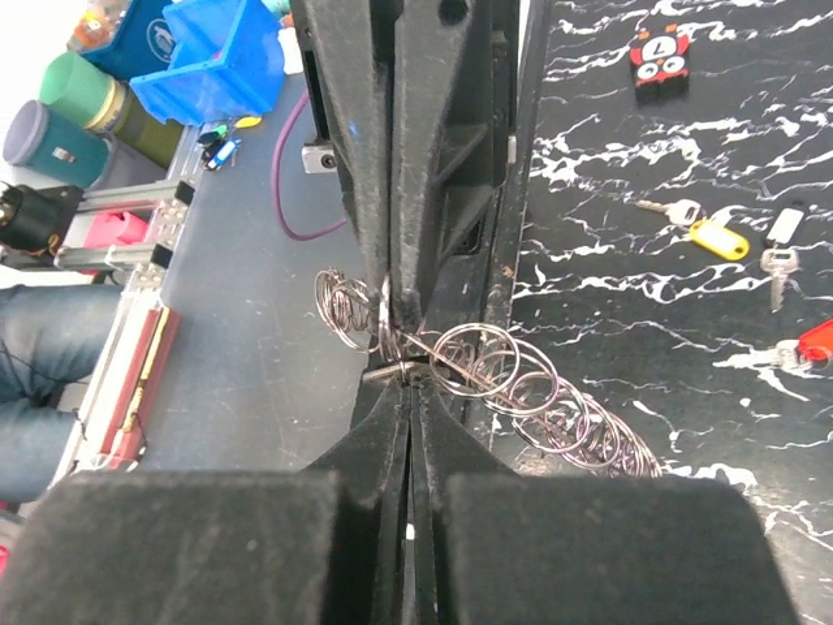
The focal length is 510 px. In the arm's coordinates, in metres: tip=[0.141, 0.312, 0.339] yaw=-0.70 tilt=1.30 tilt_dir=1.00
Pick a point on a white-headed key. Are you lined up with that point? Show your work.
White-headed key: at (785, 227)
Where the gripper would land, going straight down: (575, 485)
Gap right in the image: about 0.193 m
Gap up in the image: about 0.194 m
Image right, in the arm's axes = (cos(yaw), sin(yaw)) = (cos(-0.70), sin(-0.70)) = (0.765, -0.644)
Image up, in the arm's axes = (-sin(yaw), cos(yaw)) = (0.644, 0.765)
Move = gap right * image right + gap up * image up = 0.193 * (0.765, -0.644) + 0.194 * (0.644, 0.765) = (0.273, 0.024) m
New position = tip + move = (0.141, 0.312) + (0.273, 0.024) = (0.414, 0.336) m
Length of the move = sqrt(0.273^2 + 0.024^2) = 0.274 m
Lined up (within 0.02 m)? 0.274 >= 0.02, so no
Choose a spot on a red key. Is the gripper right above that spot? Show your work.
Red key: at (814, 341)
Where the gripper would land, going straight down: (575, 485)
Gap right in the image: about 0.188 m
Gap up in the image: about 0.095 m
Image right, in the arm's axes = (cos(yaw), sin(yaw)) = (cos(-0.70), sin(-0.70)) = (0.765, -0.644)
Image up, in the arm's axes = (-sin(yaw), cos(yaw)) = (0.644, 0.765)
Move = gap right * image right + gap up * image up = 0.188 * (0.765, -0.644) + 0.095 * (0.644, 0.765) = (0.205, -0.048) m
New position = tip + move = (0.141, 0.312) + (0.205, -0.048) = (0.346, 0.264) m
Length of the move = sqrt(0.205^2 + (-0.048)^2) = 0.211 m
Lined up (within 0.02 m)? 0.211 >= 0.02, so no
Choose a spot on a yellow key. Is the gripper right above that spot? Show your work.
Yellow key: at (713, 237)
Where the gripper would land, going straight down: (575, 485)
Gap right in the image: about 0.140 m
Gap up in the image: about 0.197 m
Image right, in the arm's axes = (cos(yaw), sin(yaw)) = (cos(-0.70), sin(-0.70)) = (0.765, -0.644)
Image up, in the arm's axes = (-sin(yaw), cos(yaw)) = (0.644, 0.765)
Move = gap right * image right + gap up * image up = 0.140 * (0.765, -0.644) + 0.197 * (0.644, 0.765) = (0.234, 0.061) m
New position = tip + move = (0.141, 0.312) + (0.234, 0.061) = (0.375, 0.373) m
Length of the move = sqrt(0.234^2 + 0.061^2) = 0.242 m
Lined up (within 0.02 m)? 0.242 >= 0.02, so no
